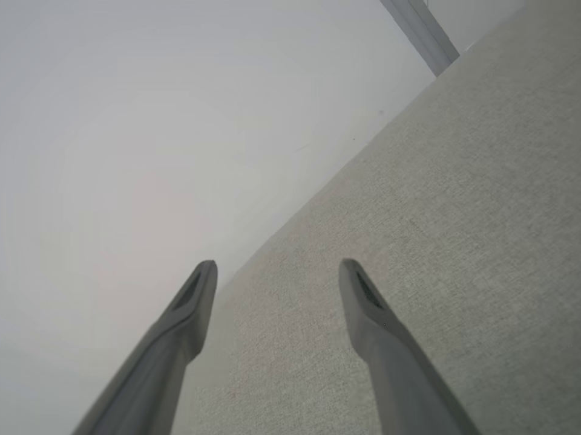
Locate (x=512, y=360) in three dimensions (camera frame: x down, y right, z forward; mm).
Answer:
(68, 105, 146)

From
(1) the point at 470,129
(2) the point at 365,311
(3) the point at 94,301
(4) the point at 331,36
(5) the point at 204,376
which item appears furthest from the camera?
(3) the point at 94,301

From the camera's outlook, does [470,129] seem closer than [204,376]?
Yes

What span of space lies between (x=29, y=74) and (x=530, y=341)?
2.122ft

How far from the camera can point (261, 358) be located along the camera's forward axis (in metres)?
0.281

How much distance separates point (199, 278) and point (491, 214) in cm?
18.6

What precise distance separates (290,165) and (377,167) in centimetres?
26.0

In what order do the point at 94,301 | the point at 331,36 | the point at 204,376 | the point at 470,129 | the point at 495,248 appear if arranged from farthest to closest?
the point at 94,301, the point at 331,36, the point at 204,376, the point at 470,129, the point at 495,248

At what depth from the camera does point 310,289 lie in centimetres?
28.6

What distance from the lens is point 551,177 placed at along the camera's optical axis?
0.596 feet

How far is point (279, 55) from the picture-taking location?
1.567 ft

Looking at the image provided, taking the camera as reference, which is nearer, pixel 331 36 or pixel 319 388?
pixel 319 388

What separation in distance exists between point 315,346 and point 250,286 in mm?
163

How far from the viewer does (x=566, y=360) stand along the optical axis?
0.132 metres

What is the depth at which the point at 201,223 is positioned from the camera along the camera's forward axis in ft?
1.945

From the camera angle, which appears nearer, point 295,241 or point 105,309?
point 295,241

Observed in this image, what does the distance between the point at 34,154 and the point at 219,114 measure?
327 mm

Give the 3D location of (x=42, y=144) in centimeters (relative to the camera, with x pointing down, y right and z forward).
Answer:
(-12.6, -42.3, 47.5)

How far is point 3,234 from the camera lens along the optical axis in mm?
532

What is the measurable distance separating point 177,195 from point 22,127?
0.887 ft

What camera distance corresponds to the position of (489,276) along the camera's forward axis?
0.574 feet

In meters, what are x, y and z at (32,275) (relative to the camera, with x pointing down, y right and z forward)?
(0.120, -0.534, 0.577)

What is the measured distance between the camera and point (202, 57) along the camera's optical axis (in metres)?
0.463
